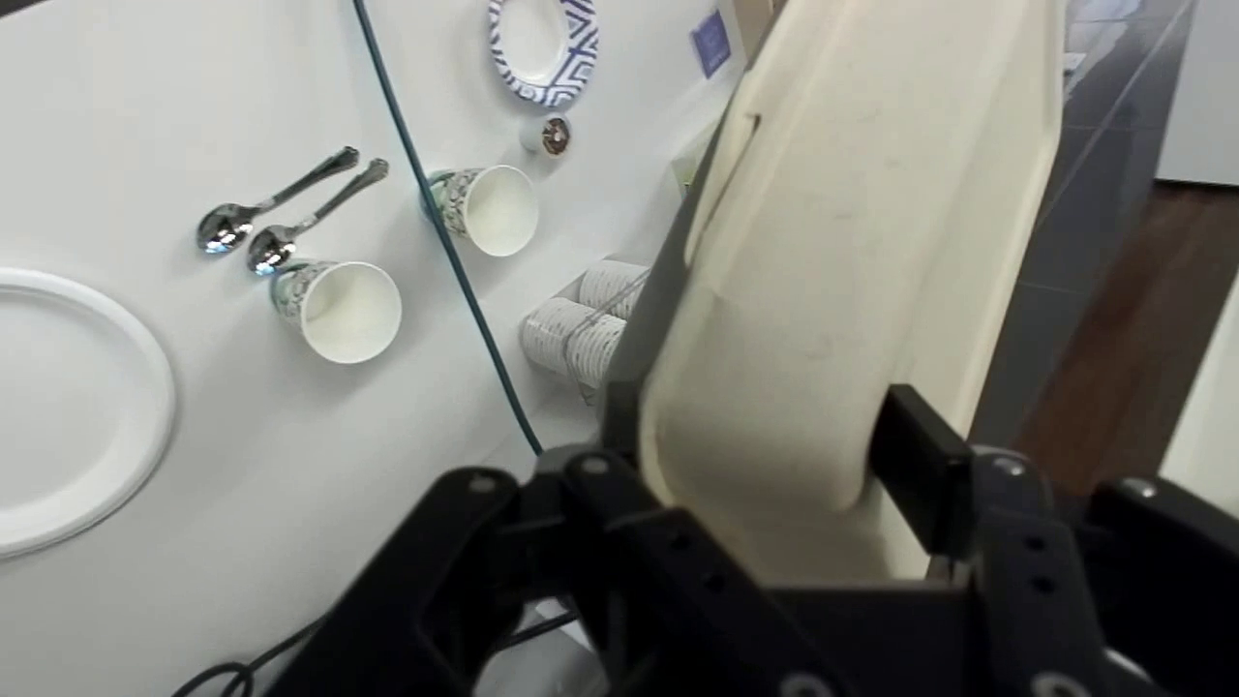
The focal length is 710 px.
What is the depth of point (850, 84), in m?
0.164
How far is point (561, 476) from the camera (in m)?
0.121
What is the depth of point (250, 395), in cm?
67.4
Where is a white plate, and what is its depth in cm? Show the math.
Position in the image: (88, 405)
Endpoints: (87, 287), (87, 527)
Apparent span = 527 - 287 = 240 px
Real span ≈ 20.2 cm
Depth = focal length × real span / apparent span = 710 × 20.2 / 240 = 59.8 cm
